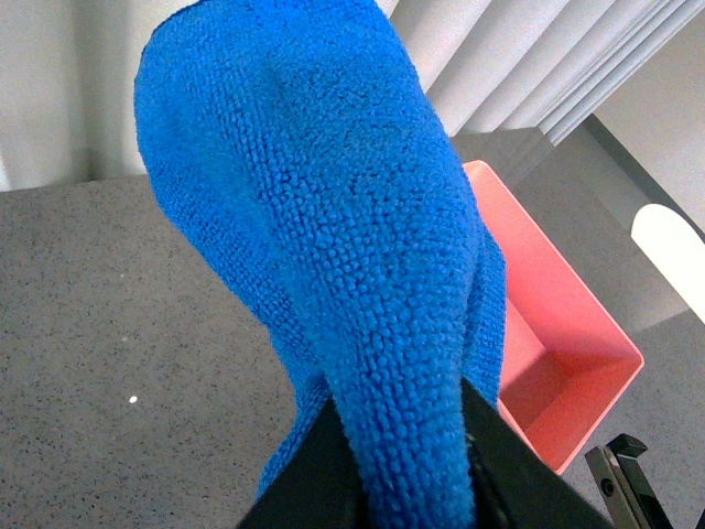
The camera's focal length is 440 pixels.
> Must the end effector translate rightward to align with the towel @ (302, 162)?
no
> Which vertical adjustment, up or down in the camera picture, aims the jaws straight at the towel?
up
